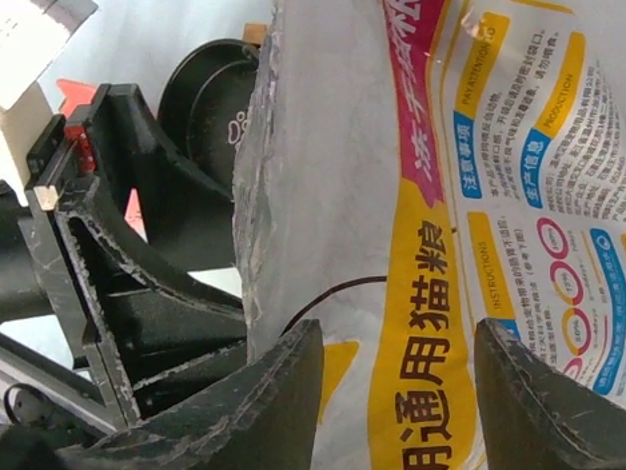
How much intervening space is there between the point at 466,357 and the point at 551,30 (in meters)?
0.113

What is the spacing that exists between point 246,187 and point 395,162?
0.046 m

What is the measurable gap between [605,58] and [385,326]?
0.296 meters

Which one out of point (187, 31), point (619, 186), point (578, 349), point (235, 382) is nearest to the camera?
point (235, 382)

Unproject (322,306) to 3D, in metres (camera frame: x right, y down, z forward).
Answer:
(0.003, 0.019, 0.151)

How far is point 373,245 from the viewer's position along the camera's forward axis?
0.519 feet

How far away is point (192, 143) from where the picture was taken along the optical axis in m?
0.516

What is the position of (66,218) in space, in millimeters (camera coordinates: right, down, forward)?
(-75, -5, 191)

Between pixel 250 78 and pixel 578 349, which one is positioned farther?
pixel 250 78

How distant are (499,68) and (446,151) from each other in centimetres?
3.5

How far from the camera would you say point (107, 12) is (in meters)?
0.634

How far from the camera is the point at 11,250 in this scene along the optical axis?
9.28 inches

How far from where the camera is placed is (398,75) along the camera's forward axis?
0.600 ft

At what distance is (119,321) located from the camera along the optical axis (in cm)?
22.1

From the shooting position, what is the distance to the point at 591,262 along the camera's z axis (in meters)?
0.218

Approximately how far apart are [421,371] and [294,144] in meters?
0.073

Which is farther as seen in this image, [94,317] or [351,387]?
[94,317]

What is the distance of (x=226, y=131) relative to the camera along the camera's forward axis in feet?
1.634

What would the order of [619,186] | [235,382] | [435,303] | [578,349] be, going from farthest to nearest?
[619,186]
[578,349]
[435,303]
[235,382]

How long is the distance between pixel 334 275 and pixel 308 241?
1.2cm

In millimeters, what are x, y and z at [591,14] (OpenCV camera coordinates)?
(184, -146, 362)

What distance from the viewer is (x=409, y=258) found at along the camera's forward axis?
0.536ft

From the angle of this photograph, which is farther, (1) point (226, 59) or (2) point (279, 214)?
(1) point (226, 59)
